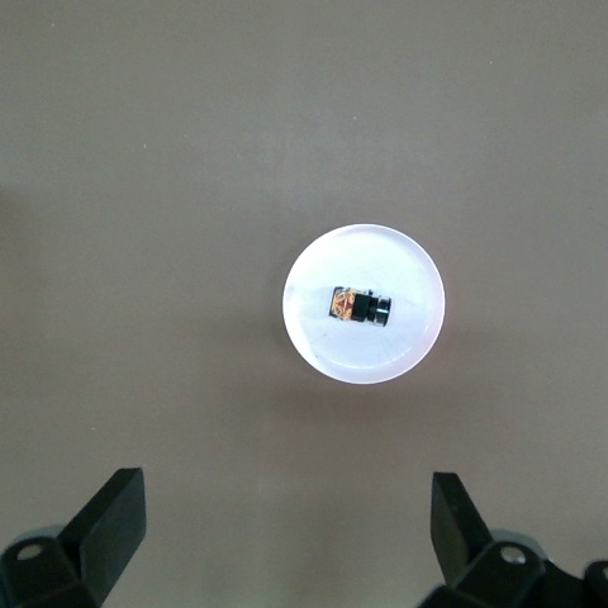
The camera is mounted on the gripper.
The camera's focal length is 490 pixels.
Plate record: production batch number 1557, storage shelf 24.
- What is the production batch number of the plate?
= The plate's production batch number is 1557.
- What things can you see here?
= A round white plate, a small black and orange item with a shiny end, and two black gripper fingers are in view.
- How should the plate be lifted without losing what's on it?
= Keep it level and lift it slowly so the small item doesn't roll off.
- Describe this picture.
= A small black and orange cylindrical item lies on a round white plate on a plain grey-brown surface, with two black gripper fingers at the bottom of the view.
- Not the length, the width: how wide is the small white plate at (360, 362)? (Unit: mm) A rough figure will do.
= 186
